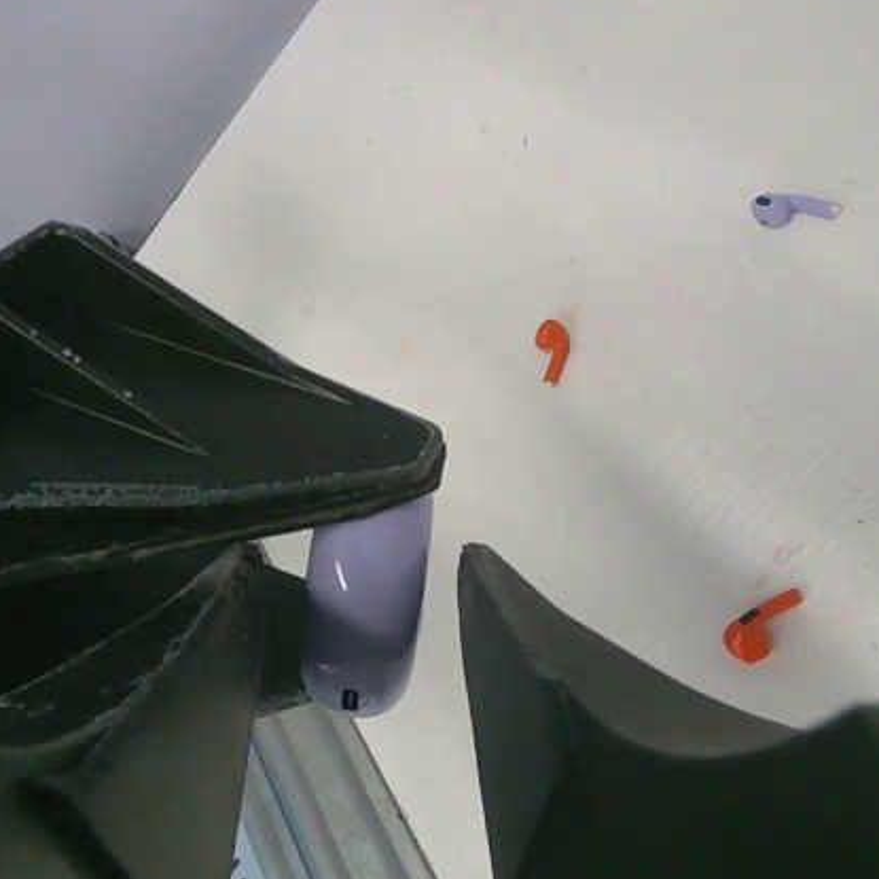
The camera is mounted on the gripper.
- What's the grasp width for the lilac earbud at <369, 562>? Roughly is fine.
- Around 2 cm across.
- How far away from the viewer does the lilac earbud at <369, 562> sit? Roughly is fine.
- It's about 13 cm away.
